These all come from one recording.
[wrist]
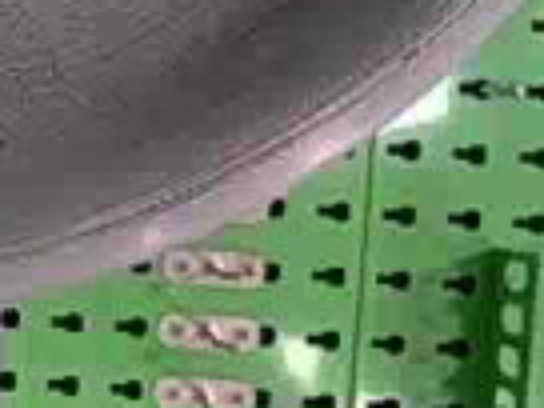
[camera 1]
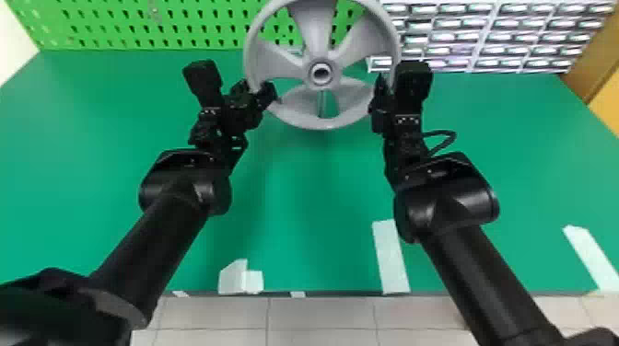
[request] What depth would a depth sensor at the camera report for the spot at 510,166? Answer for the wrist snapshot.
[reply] ~71.5 cm.
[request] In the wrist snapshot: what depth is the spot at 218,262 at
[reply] ~67.3 cm.
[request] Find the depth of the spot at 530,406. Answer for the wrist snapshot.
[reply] ~65.1 cm.
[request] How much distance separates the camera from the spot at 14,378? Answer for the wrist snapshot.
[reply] ~64.4 cm.
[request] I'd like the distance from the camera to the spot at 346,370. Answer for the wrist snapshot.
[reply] ~69.1 cm.
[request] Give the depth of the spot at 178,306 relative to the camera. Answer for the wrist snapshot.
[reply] ~66.6 cm.
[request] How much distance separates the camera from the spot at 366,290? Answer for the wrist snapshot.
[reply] ~69.6 cm.
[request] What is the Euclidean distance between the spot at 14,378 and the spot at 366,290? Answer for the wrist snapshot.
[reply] ~27.9 cm.
